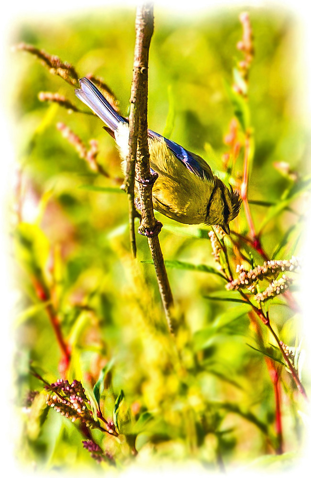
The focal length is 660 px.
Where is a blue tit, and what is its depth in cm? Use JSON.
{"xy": [172, 169], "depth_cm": 41.5}
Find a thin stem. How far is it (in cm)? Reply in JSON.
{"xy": [278, 342], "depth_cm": 35.3}
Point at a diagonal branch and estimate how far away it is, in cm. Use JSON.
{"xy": [142, 156], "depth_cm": 34.4}
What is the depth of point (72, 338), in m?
0.44
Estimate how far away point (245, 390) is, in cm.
43.1
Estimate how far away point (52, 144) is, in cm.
54.9
